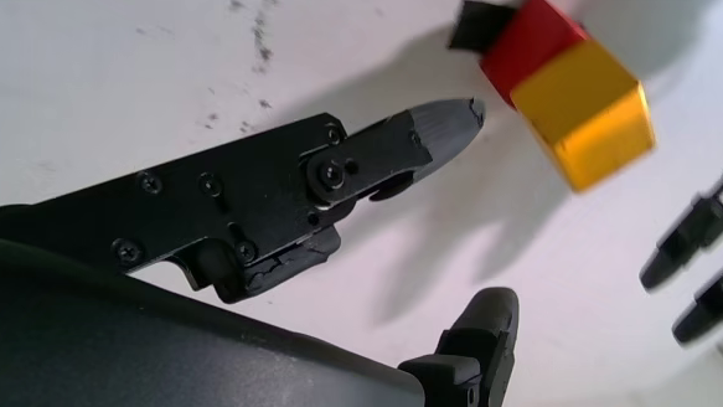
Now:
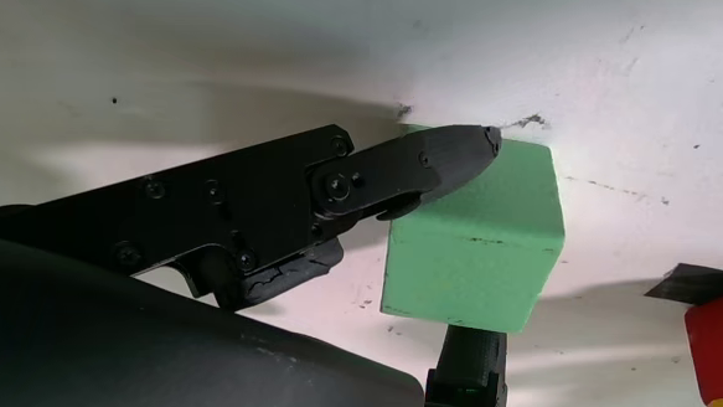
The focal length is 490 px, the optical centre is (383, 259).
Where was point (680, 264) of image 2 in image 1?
[463, 0]
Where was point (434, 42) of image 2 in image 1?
out of view
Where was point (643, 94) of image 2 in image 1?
out of view
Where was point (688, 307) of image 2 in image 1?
[479, 58]
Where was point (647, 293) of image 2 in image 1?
[449, 45]
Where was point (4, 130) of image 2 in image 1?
out of view
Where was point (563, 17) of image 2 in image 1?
out of view
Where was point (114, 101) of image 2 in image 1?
out of view
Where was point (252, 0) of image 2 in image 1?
out of view
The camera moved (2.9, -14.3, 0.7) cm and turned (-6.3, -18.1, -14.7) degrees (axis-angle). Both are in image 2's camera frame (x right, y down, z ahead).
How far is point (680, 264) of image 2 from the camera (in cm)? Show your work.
Same point in image 1: (463, 0)
Lens distortion: small
Corrected for the turn = (463, 0) rotated by (6.3, 18.1, 14.7) degrees = (738, -59)
Shift in y = -59 - 264 = -323 px
Pixels from centre = -59 - 259 = -318 px
Depth = (focal length * move down - pixels from centre * move ahead) / shift = (490 * (-14.3) - (-318) * 0.7) / (-323) = (-7007 - (-222.6)) / (-323) = -6784.4 / (-323) = 21.0 cm
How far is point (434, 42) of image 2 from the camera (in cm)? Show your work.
Same point in image 1: out of view, so can't triangulate
Estimated depth: about 14.1 cm
